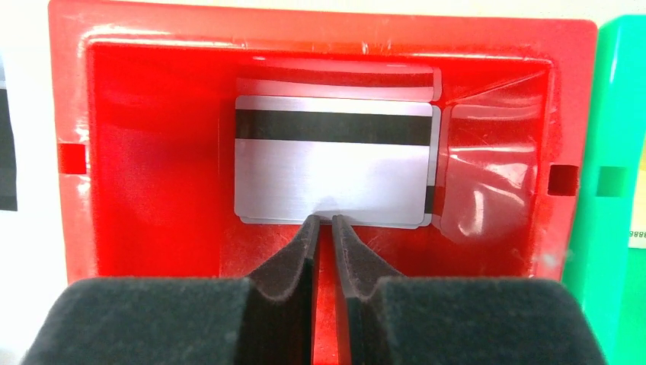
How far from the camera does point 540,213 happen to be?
0.075m

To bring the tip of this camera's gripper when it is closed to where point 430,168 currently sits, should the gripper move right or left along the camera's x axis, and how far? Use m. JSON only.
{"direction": "right", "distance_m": 0.046}

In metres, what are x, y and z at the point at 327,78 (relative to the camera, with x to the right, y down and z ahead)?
(-0.001, -0.045, 0.136)

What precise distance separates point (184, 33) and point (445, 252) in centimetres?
11.4

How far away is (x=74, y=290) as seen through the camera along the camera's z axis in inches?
1.35

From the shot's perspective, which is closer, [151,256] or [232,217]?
[151,256]

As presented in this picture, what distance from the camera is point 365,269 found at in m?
0.086

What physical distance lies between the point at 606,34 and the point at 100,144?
117 millimetres

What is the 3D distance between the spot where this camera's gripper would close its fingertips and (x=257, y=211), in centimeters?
3.2

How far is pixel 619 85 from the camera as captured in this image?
0.228 ft

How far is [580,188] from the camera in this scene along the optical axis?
7.5 centimetres

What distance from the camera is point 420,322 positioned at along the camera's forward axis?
0.032 meters

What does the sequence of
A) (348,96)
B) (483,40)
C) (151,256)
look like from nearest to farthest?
1. (483,40)
2. (151,256)
3. (348,96)

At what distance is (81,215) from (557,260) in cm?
11.3

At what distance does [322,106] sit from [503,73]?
0.077 metres

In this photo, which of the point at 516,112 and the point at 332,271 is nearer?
the point at 516,112

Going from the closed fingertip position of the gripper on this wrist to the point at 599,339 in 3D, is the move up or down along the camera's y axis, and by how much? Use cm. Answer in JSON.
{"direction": "down", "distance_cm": 2.1}

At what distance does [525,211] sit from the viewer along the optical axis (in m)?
0.079

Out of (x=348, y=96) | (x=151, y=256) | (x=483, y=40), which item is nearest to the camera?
(x=483, y=40)

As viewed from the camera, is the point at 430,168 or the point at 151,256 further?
the point at 430,168

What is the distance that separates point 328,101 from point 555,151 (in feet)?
0.299

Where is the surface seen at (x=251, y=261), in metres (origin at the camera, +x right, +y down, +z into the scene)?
(-0.037, 0.035, 0.156)

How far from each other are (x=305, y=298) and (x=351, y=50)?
61 millimetres

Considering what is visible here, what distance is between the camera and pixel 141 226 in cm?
9.5

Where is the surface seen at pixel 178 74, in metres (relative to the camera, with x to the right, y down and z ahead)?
(-0.046, -0.035, 0.100)

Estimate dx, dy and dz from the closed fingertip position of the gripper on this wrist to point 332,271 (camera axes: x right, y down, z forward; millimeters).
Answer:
(3, 24, 6)

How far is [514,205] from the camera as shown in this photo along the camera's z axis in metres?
0.083
